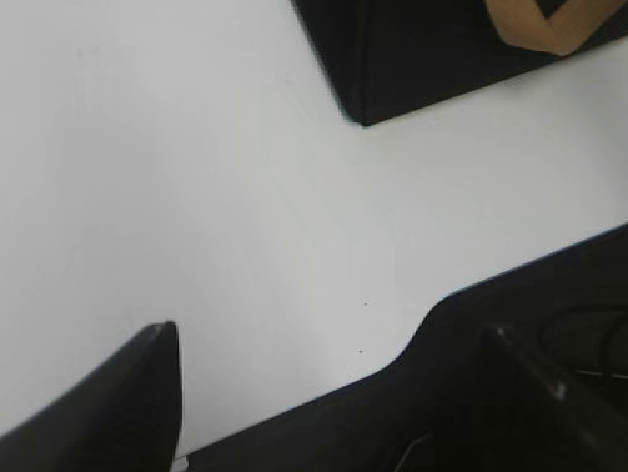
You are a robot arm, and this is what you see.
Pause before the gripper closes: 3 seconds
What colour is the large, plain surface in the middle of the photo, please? White or pale grey
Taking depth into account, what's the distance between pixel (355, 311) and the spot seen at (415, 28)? Approximately 16.9 centimeters
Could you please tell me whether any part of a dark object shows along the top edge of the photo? Yes, part of a dark object shows there.
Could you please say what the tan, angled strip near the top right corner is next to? The tan strip is next to a black, box-like object.
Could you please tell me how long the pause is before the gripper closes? 3 seconds
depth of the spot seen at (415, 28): Approximately 33.9 centimeters
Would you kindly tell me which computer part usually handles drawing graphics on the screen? The graphics card (GPU)
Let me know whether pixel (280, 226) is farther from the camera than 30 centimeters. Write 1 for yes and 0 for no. 1
